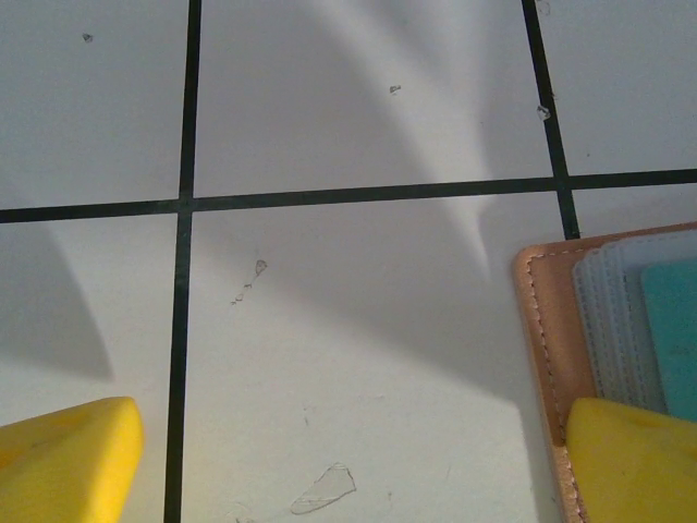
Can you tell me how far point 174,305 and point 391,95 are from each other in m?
0.081

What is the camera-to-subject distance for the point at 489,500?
9.5cm

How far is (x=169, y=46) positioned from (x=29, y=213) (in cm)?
6.2

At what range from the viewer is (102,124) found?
0.398 ft

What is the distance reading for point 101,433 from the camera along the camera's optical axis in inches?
3.17

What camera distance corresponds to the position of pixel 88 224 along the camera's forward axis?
11.4 centimetres

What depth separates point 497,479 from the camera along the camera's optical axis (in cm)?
9.6

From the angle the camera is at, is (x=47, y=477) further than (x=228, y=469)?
No

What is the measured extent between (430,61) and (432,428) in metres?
0.099

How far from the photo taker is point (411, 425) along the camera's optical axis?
3.90 inches

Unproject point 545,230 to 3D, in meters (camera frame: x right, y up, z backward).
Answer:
(0.051, 0.009, -0.109)

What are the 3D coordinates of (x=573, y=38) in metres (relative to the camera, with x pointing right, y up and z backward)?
(0.065, 0.065, -0.123)

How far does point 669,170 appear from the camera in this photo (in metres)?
0.112

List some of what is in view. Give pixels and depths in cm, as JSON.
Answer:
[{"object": "teal card", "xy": [673, 338], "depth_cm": 9.1}]

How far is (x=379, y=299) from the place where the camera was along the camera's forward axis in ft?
0.349

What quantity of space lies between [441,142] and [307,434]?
8.2 cm

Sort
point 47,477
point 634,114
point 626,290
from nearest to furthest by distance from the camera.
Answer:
point 47,477
point 626,290
point 634,114

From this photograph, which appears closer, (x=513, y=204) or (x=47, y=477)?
(x=47, y=477)
